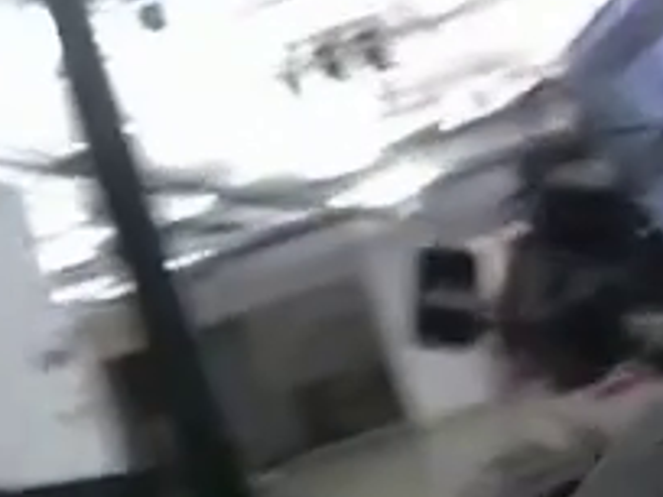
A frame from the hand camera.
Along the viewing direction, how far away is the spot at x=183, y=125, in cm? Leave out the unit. 437
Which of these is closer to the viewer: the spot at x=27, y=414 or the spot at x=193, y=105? spot at x=27, y=414
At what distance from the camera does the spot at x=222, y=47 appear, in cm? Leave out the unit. 424
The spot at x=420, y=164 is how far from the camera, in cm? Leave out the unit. 428
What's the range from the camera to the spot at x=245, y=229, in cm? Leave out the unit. 440
